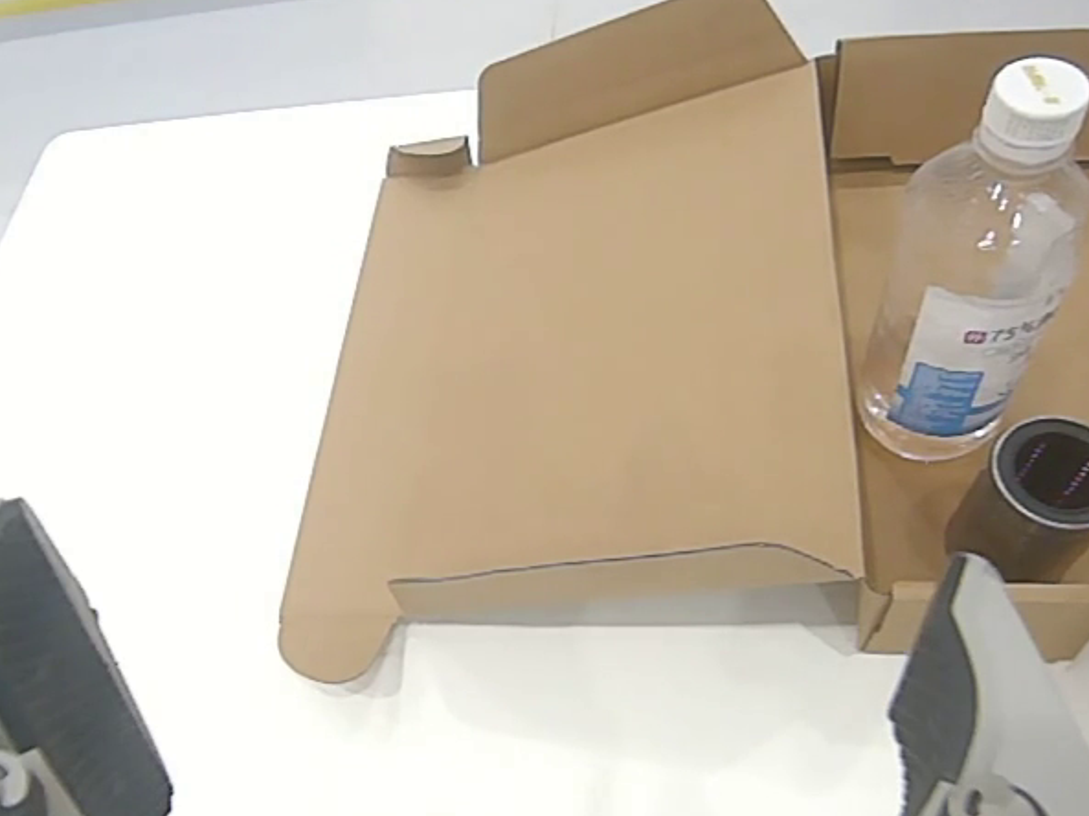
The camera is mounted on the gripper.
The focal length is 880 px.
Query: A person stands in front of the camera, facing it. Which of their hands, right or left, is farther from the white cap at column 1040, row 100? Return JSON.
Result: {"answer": "right"}
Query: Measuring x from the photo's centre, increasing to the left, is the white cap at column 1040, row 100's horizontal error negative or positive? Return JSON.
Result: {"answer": "negative"}
